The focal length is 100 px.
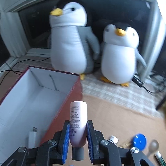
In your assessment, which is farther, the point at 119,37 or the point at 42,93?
the point at 42,93

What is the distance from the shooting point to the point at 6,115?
229mm

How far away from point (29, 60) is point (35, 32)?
17.3 centimetres

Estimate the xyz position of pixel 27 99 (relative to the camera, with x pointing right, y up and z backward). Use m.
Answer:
(-0.201, -0.054, -0.322)

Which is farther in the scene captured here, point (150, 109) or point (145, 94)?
point (145, 94)

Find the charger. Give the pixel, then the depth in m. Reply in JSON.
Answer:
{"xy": [32, 138], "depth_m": 0.203}

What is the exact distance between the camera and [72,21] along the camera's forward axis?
25.5 cm

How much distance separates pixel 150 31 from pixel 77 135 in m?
0.357

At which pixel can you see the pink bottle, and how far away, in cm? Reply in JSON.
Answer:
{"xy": [78, 124], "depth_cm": 10.0}

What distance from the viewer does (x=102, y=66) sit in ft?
1.094

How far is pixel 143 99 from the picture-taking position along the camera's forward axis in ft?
1.001

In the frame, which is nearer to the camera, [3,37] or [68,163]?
[68,163]

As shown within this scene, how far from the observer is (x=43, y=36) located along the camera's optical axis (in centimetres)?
48.8

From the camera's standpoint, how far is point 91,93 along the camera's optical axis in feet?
1.098

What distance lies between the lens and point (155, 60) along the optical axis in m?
0.291

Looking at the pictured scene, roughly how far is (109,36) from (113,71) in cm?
11.0

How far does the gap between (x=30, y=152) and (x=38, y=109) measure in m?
0.267

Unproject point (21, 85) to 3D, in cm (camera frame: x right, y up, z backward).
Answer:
(-20.0, -0.3, -27.9)

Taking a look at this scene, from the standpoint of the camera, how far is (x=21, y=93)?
28.5cm
